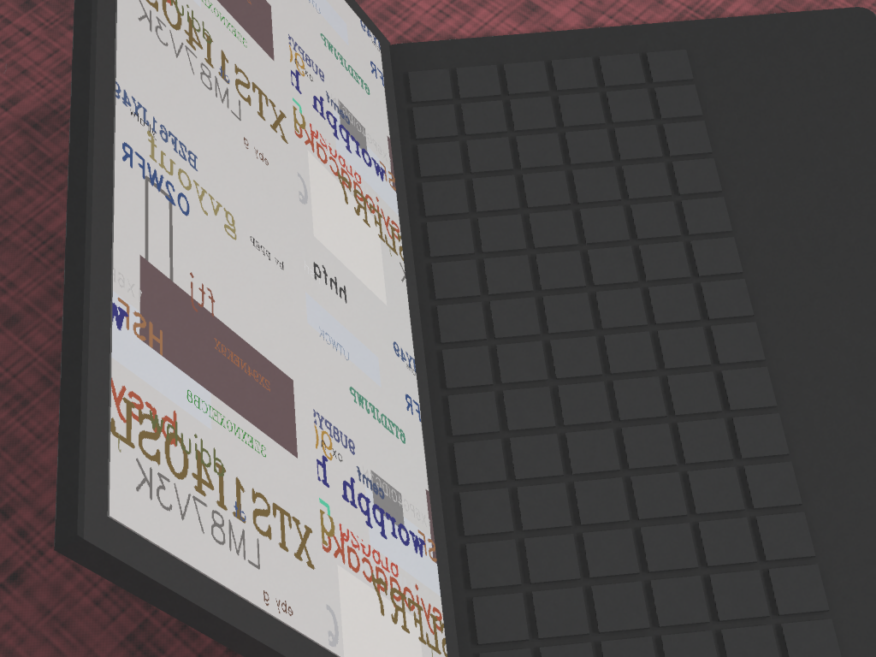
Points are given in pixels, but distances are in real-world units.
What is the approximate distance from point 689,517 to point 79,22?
0.813ft

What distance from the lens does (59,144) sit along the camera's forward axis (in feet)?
2.131

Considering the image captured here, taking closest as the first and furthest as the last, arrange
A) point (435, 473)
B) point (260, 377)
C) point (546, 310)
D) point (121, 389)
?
1. point (121, 389)
2. point (260, 377)
3. point (435, 473)
4. point (546, 310)

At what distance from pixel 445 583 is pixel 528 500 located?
42 mm

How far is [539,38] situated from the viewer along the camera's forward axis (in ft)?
2.175

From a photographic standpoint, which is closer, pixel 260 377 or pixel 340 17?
pixel 260 377

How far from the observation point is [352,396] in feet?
1.665

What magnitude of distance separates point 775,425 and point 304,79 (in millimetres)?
199

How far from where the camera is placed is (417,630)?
490mm

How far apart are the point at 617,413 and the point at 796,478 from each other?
63mm

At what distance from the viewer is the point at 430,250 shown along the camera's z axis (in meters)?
0.601

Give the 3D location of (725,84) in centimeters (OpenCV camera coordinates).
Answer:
(11.3, -9.6, 64.7)

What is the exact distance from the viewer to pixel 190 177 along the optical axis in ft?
1.510

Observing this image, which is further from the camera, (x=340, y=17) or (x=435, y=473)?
(x=340, y=17)

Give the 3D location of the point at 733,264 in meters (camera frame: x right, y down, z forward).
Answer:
(0.107, -0.023, 0.596)

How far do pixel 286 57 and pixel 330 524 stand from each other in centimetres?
17.5

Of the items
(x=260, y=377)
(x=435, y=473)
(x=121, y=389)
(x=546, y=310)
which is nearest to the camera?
(x=121, y=389)

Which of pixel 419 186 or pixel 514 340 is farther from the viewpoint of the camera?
pixel 419 186

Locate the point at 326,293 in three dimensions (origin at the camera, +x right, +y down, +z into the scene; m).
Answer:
(-0.035, -0.011, 0.517)

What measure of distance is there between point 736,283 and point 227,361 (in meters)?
0.223

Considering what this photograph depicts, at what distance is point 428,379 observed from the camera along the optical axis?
571 millimetres

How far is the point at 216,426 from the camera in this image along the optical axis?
0.424 meters

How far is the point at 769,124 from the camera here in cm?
63.5
